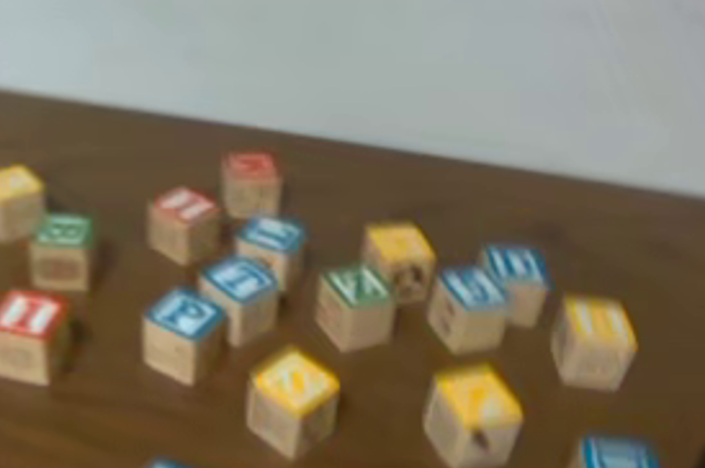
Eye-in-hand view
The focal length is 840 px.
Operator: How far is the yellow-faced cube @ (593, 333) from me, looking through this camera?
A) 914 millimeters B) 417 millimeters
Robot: B) 417 millimeters
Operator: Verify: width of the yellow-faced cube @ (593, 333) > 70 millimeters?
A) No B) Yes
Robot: A) No
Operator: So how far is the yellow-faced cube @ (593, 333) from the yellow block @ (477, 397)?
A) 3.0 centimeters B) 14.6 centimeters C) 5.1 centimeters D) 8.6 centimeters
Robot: D) 8.6 centimeters
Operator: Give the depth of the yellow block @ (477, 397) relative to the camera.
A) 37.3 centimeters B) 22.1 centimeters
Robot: A) 37.3 centimeters
